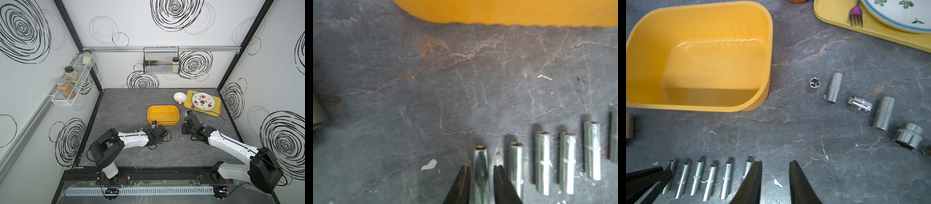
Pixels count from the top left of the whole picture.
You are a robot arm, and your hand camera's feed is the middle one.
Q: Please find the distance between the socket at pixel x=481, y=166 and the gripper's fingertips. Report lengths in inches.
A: 0.1 in
